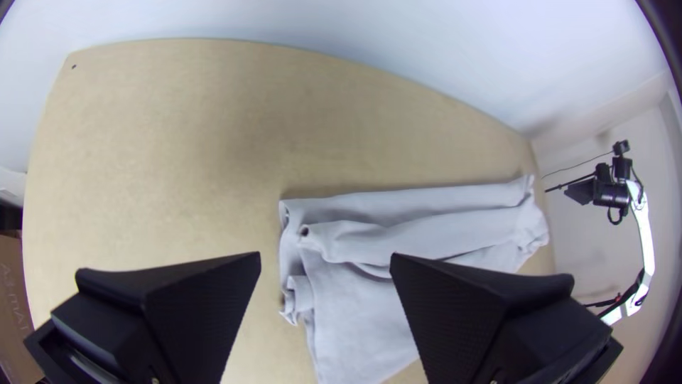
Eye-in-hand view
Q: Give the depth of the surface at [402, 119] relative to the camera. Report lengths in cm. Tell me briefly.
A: The surface at [402, 119] is at a depth of 29.8 centimeters.
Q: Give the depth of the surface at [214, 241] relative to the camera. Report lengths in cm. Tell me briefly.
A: The surface at [214, 241] is at a depth of 16.9 centimeters.
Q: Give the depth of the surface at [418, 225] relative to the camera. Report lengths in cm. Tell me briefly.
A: The surface at [418, 225] is at a depth of 25.7 centimeters.
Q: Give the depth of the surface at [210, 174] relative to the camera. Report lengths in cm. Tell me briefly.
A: The surface at [210, 174] is at a depth of 17.9 centimeters.
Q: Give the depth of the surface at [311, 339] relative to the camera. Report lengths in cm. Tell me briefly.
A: The surface at [311, 339] is at a depth of 18.1 centimeters.
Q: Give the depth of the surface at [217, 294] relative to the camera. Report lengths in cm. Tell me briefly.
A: The surface at [217, 294] is at a depth of 7.0 centimeters.
